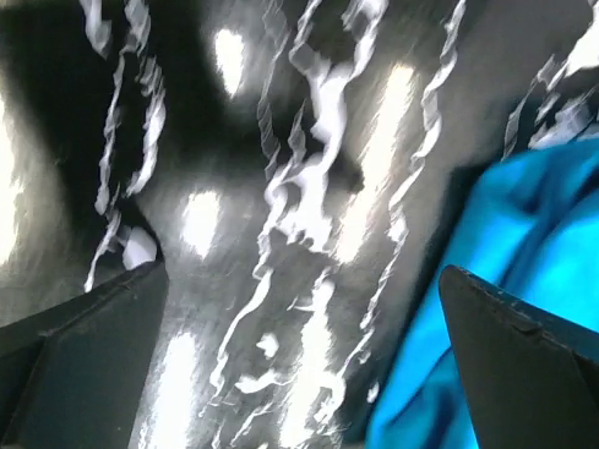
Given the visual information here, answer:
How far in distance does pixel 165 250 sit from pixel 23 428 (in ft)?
0.270

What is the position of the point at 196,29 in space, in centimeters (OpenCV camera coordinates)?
(-2.6, -5.0, 12.1)

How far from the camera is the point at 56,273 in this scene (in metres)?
0.146

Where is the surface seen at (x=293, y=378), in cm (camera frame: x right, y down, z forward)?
(-0.3, 6.6, 20.5)

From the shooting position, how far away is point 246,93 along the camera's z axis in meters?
0.134

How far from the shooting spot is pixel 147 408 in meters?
0.188

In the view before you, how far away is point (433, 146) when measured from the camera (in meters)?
0.163

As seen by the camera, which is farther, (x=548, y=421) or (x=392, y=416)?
(x=392, y=416)

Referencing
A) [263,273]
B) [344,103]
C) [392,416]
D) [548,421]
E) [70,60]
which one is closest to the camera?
[548,421]

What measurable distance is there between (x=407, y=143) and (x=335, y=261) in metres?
0.050

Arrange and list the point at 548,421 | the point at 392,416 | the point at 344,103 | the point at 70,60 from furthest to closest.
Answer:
the point at 392,416 > the point at 344,103 > the point at 70,60 > the point at 548,421

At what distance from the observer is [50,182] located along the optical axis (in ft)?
0.431

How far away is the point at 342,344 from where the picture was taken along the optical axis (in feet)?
0.667

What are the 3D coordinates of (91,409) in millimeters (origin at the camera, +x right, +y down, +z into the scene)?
(-43, 38, 99)

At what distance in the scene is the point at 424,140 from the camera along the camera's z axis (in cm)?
16.1

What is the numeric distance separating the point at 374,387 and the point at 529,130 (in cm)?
13.3

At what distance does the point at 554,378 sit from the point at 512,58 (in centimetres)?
11.1

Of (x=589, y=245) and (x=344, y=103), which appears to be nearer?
(x=344, y=103)

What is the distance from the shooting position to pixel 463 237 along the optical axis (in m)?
0.183

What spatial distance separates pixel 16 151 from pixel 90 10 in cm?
4.1

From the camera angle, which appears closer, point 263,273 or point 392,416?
point 263,273

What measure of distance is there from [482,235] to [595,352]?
0.334 ft

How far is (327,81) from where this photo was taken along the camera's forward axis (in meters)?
0.139
